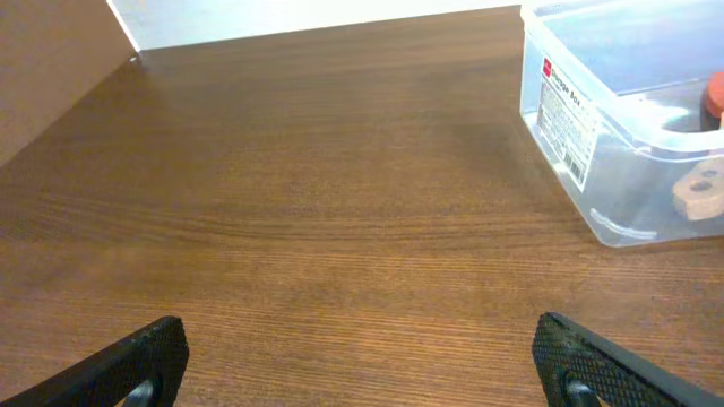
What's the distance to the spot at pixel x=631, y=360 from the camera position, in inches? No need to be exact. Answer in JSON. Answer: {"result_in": 3}
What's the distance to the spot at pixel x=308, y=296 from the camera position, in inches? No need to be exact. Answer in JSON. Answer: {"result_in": 10}
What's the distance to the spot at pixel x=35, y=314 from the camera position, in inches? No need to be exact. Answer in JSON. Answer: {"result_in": 11}
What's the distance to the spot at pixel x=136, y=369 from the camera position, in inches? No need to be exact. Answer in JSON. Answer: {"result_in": 3}
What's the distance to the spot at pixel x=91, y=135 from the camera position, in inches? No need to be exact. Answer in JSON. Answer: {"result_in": 19}
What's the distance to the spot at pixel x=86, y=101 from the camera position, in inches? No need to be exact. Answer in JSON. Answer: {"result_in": 22}
